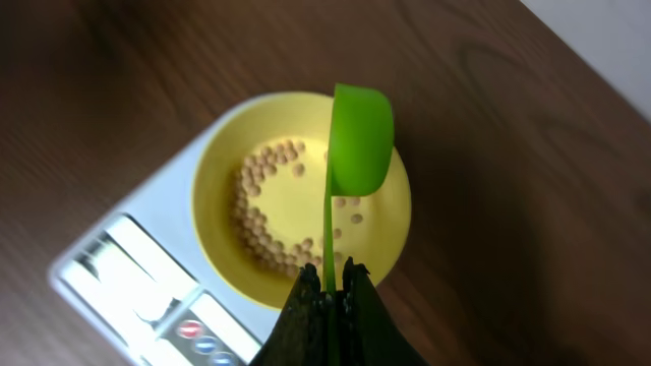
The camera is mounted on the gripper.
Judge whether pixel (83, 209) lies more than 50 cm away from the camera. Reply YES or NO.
NO
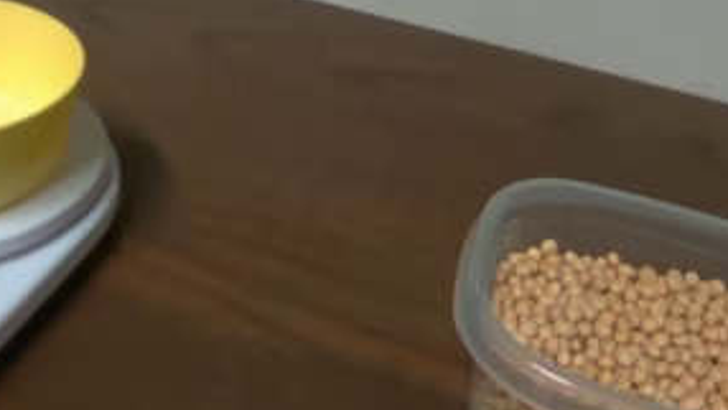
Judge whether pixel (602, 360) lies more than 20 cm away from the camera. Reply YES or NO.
YES
